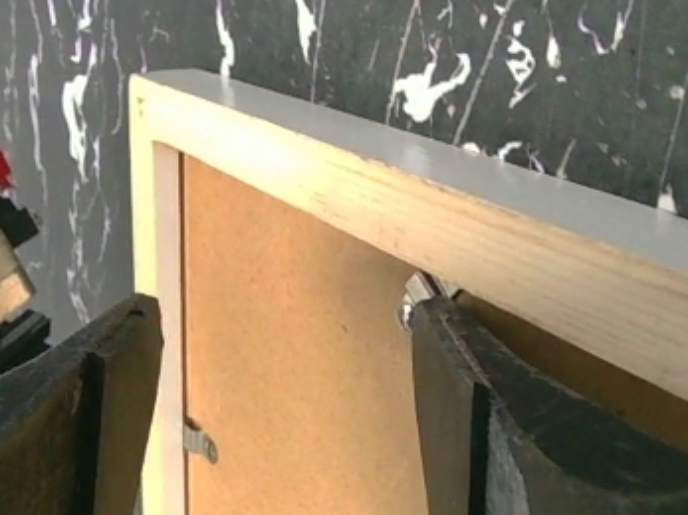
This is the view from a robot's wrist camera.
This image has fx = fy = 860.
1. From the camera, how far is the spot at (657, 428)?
Relative to the camera, the spot at (657, 428) sits at a depth of 12.1 cm.
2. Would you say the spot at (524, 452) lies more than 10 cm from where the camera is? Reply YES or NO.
NO
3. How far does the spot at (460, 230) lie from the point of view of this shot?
In camera coordinates, the spot at (460, 230) has a depth of 13.9 cm.
